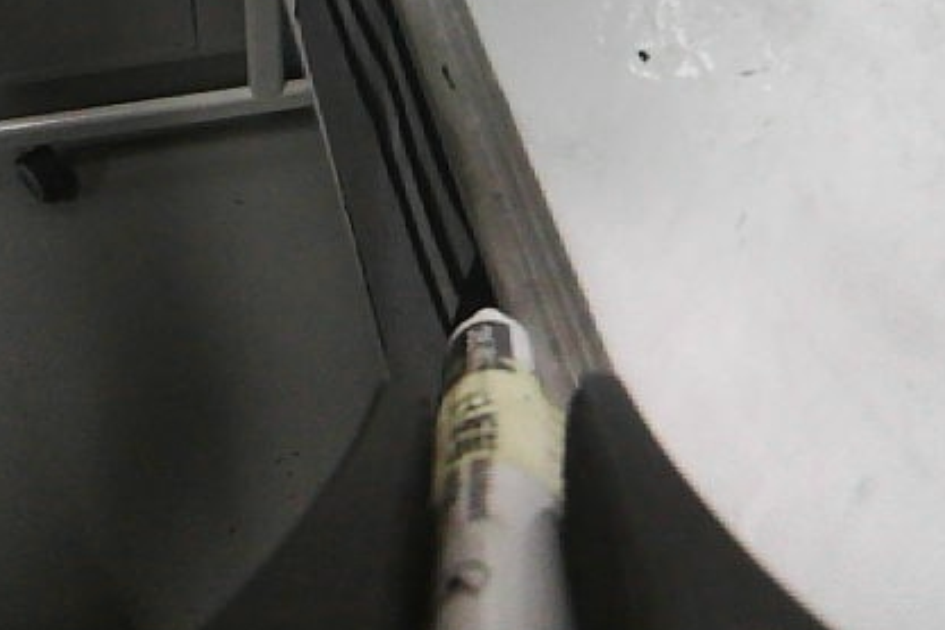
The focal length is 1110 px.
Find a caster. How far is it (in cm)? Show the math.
Position in the image: (48, 175)
Edge pixels: (24, 152), (70, 198)
Apparent span = √((70 - 24)² + (198 - 152)²) = 65 px
Physical span ≈ 7.6 cm
Depth = focal length · physical span / apparent span = 1110 · 7.6 / 65 = 129.8 cm
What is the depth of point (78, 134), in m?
1.37
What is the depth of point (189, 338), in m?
1.28
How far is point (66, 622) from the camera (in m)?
1.07
